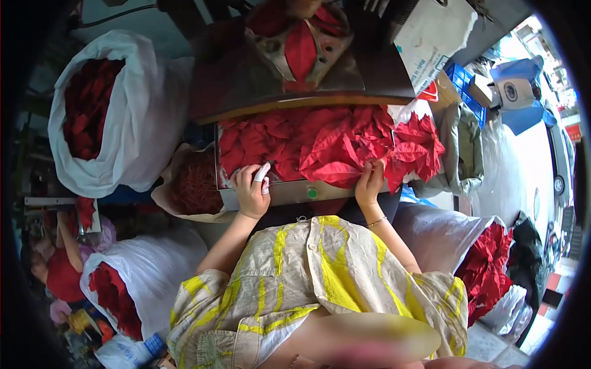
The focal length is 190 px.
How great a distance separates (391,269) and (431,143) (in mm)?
413

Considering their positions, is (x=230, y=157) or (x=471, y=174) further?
(x=471, y=174)

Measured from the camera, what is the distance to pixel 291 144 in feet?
1.521

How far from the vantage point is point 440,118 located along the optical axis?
530mm

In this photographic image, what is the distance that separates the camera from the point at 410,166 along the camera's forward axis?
20.22 inches

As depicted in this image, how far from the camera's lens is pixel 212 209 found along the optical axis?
1.895 ft

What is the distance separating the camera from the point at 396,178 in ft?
1.303

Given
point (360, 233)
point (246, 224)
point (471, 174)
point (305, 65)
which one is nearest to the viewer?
point (305, 65)

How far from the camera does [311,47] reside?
0.236 metres

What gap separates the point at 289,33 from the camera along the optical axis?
8.78 inches

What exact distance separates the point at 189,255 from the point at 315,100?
3.123 feet

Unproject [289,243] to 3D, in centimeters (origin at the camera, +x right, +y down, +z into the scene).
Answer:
(-1.5, 9.5, 29.2)

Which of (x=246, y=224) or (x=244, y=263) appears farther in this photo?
(x=246, y=224)

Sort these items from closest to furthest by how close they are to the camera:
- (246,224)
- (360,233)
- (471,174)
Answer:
1. (360,233)
2. (246,224)
3. (471,174)

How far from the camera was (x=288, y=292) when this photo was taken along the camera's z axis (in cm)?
20.7

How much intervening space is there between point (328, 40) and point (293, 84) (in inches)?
4.07

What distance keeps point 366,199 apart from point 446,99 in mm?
709

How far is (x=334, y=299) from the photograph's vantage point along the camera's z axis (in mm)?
190

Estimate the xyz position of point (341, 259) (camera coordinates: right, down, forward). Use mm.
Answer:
(60, 109, 255)

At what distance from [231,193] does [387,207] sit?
0.489 metres

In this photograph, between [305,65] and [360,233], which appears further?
[360,233]

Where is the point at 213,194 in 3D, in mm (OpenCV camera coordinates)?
(-307, 36, 626)

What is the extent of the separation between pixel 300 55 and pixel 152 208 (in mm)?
1286
